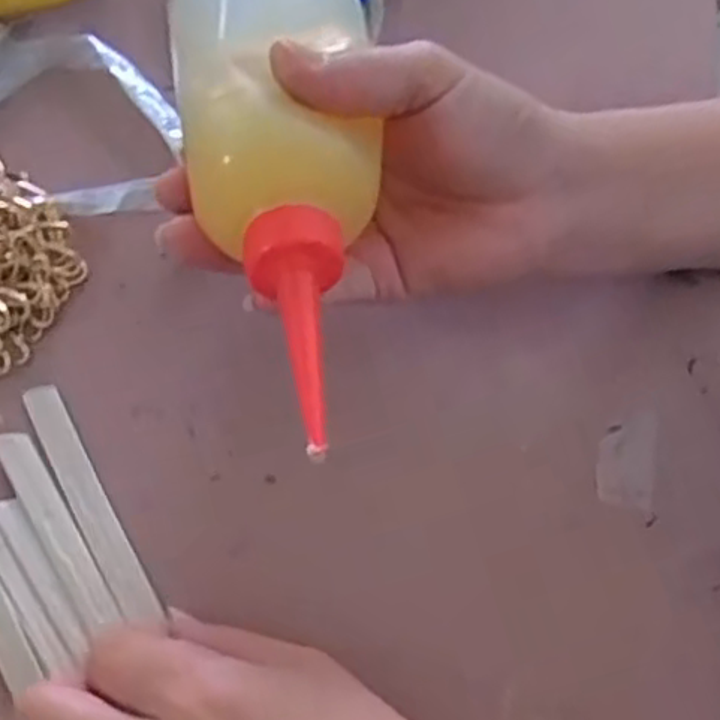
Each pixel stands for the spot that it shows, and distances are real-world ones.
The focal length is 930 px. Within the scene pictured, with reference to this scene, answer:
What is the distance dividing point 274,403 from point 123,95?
159 millimetres

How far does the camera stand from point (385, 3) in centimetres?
42.0

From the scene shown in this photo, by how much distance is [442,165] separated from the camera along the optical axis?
0.32m

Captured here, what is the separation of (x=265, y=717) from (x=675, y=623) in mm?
161

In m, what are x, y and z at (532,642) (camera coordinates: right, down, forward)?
(0.059, 0.099, 0.328)

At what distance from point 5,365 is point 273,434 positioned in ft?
0.35

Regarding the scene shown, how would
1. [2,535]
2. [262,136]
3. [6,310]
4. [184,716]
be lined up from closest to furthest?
[184,716], [262,136], [2,535], [6,310]

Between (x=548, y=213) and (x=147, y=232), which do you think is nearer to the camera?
(x=548, y=213)

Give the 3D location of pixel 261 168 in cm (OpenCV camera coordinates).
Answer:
(-3.0, -5.7, 28.3)

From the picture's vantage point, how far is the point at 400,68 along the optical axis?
0.30 meters

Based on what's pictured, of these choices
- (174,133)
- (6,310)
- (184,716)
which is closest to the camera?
(184,716)

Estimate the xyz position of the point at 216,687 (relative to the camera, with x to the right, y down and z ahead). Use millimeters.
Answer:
(-38, 86, 238)

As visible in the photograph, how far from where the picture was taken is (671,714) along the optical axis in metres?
0.32

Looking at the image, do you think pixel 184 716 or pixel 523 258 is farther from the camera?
pixel 523 258

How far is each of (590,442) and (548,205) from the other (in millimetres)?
88

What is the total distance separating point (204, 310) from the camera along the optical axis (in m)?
0.36

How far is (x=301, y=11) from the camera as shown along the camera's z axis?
1.067 ft

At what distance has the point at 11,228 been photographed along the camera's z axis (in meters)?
0.36

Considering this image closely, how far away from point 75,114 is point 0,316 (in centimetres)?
10.3

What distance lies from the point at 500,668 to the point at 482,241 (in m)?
0.15

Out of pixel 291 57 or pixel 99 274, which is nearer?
pixel 291 57

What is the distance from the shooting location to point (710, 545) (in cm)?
34.1

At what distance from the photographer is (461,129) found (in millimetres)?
314
